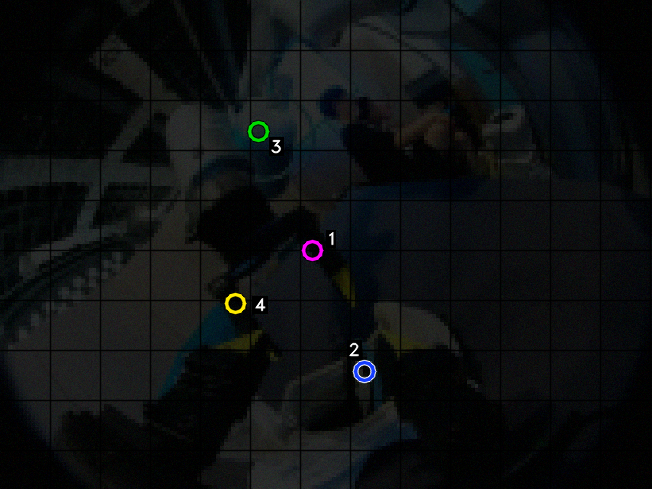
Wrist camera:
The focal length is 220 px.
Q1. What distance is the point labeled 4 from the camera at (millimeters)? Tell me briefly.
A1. About 195 millimeters from the camera.

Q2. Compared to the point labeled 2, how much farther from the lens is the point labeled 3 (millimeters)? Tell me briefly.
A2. 145 millimeters.

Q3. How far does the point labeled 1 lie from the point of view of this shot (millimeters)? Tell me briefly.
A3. Roughly 214 millimeters.

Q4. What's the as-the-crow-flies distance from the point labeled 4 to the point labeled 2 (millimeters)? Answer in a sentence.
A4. It's about 136 millimeters.

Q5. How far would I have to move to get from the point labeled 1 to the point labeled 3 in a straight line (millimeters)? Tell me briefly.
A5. Somewhere around 202 millimeters.

